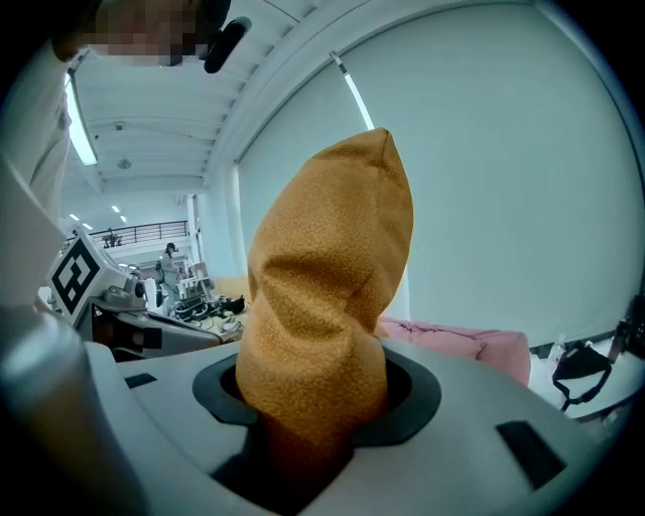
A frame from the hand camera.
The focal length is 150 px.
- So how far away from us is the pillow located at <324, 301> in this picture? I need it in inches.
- 2.5 in.
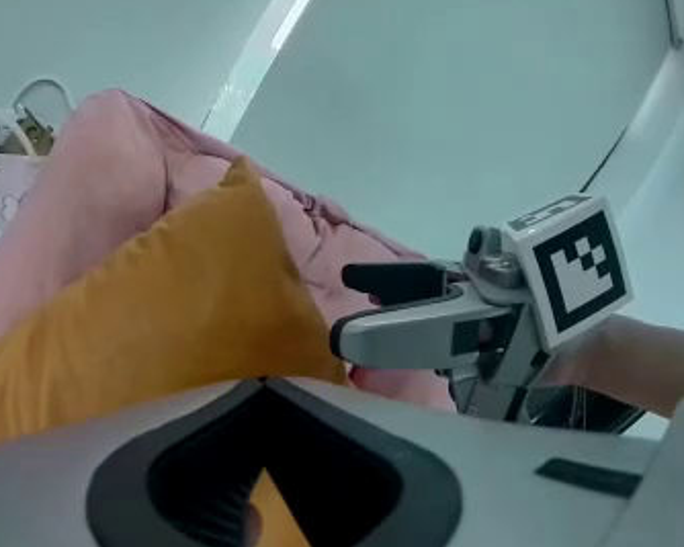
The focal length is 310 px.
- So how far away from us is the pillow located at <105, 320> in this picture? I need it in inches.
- 5.9 in.
